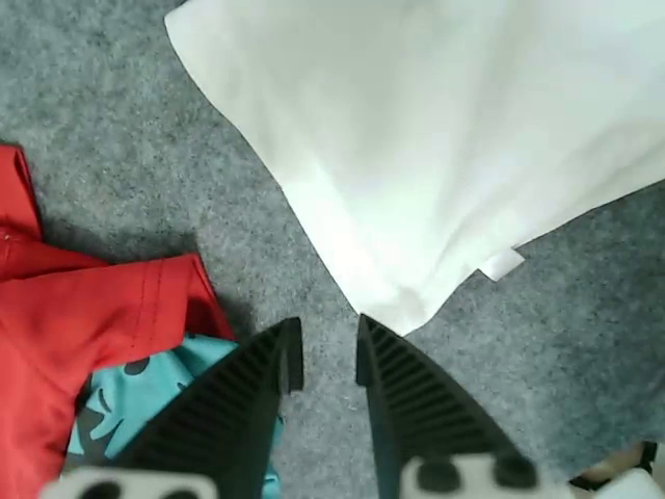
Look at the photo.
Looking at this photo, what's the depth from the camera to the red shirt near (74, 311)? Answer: about 16.2 centimeters
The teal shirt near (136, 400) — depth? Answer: about 17.3 centimeters
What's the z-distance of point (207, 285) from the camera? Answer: about 19.1 centimeters
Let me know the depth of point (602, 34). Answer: about 15.9 centimeters
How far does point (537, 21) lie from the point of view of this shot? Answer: about 15.8 centimeters
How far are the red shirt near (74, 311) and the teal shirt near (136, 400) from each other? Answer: about 4.0 centimeters
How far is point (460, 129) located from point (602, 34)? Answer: about 5.5 centimeters
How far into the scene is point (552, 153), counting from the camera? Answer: about 17.4 centimeters
